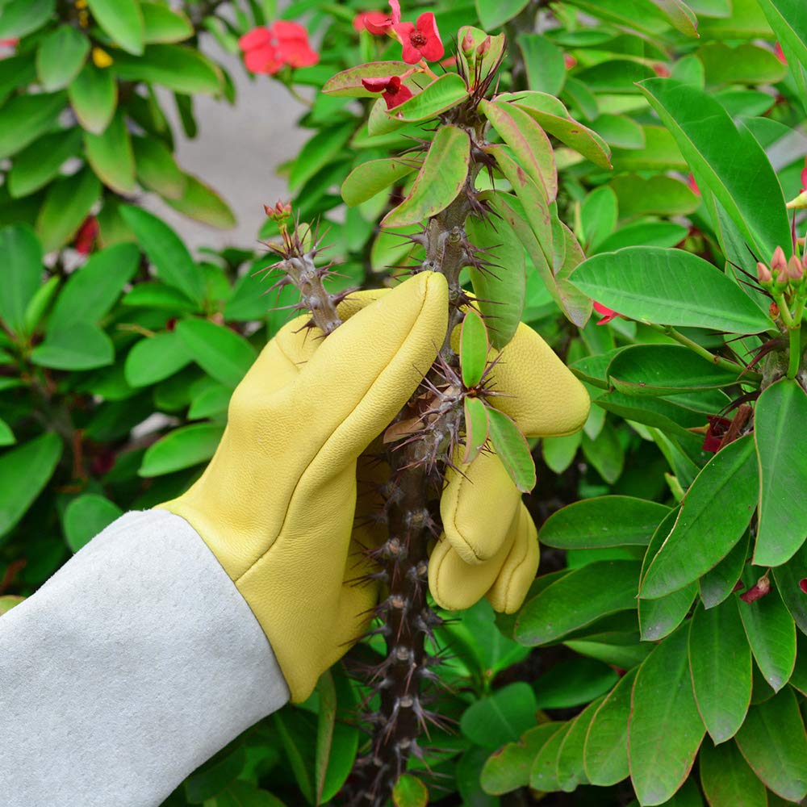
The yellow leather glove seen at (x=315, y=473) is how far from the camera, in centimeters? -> 53.1 centimeters
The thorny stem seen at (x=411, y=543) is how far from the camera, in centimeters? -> 56.7 centimeters
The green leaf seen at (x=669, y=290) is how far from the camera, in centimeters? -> 53.1 centimeters
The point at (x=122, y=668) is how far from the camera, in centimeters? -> 54.7 centimeters
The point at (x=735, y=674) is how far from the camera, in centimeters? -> 56.1 centimeters
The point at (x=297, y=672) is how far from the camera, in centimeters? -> 57.7 centimeters
